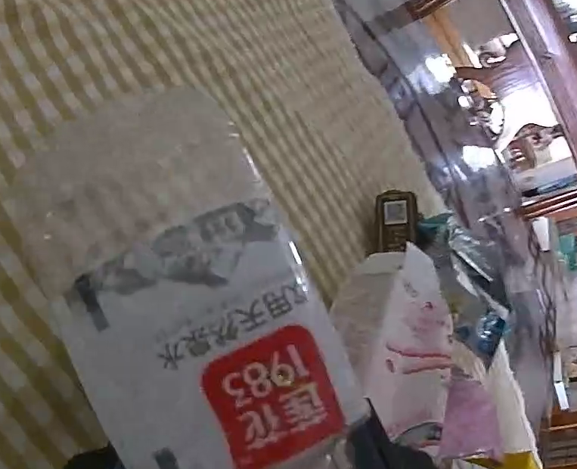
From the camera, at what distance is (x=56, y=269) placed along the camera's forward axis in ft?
0.274

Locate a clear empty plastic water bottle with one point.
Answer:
(209, 348)

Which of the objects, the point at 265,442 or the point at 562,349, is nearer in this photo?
the point at 265,442

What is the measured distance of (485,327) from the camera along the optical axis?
23.6 cm

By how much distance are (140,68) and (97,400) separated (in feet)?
0.442

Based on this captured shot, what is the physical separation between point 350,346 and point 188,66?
132 mm

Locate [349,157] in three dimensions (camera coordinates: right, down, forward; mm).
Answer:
(35, -44, 264)

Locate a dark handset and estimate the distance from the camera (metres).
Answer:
(395, 219), 0.241 metres

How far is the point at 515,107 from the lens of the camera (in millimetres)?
638

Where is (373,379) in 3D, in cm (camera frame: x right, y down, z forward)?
(2.9, 4.8, 15.0)

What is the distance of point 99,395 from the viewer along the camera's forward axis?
80 millimetres

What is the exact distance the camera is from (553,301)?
65.9cm

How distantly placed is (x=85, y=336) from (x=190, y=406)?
24mm

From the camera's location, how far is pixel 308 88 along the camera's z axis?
0.257 metres

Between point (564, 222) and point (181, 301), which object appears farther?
point (564, 222)

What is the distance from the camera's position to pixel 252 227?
0.092 metres

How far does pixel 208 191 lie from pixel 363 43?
0.321 m

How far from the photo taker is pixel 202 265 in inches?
3.42

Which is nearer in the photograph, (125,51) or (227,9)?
(125,51)
